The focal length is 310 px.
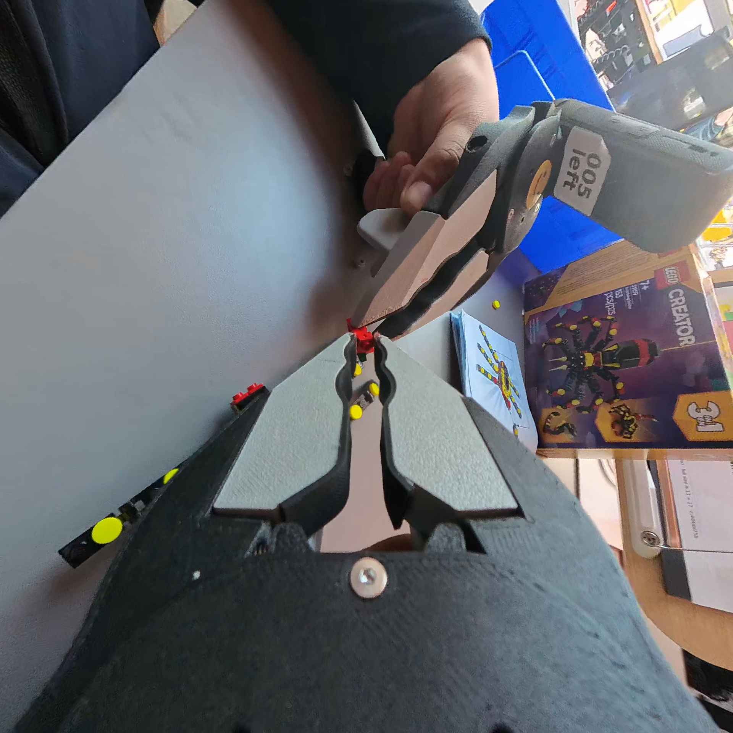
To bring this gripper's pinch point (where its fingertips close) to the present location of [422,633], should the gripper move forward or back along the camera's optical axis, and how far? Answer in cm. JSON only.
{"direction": "back", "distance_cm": 10.9}

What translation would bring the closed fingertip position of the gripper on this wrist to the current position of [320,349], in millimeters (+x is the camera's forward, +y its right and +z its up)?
(42, -29, -3)

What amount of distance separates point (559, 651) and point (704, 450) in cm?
26.5

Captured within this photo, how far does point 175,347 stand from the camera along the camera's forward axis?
0.149 metres

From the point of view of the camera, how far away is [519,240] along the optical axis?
207mm

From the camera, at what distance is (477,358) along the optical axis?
26.6 cm

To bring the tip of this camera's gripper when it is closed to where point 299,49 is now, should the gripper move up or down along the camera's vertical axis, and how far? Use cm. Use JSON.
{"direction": "up", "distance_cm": 23.5}

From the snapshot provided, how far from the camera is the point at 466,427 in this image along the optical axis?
0.084m

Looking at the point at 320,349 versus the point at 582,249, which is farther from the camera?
the point at 582,249

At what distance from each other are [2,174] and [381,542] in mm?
246

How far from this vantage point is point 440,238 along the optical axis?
14.6cm

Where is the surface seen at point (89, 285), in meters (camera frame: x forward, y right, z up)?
(0.135, -0.121, 0.036)

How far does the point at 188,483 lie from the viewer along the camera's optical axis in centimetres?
6.9

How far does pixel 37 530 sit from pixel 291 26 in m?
0.351

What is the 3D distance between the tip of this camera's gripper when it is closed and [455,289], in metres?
0.070

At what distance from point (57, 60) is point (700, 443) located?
1.322 ft

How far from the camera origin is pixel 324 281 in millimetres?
207

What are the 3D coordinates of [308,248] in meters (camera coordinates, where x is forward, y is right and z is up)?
(0.206, -0.039, 0.079)

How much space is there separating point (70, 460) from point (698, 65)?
76.06 inches

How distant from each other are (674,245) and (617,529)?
0.364m

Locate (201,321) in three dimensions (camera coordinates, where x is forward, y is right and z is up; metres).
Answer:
(0.158, -0.085, 0.023)

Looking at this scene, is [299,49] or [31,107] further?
[299,49]

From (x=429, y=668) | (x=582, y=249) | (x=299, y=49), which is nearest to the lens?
(x=429, y=668)

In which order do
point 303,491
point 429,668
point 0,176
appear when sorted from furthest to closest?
point 0,176 → point 303,491 → point 429,668

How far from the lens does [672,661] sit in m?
0.387

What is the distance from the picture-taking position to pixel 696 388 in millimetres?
219

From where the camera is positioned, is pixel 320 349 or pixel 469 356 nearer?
pixel 320 349
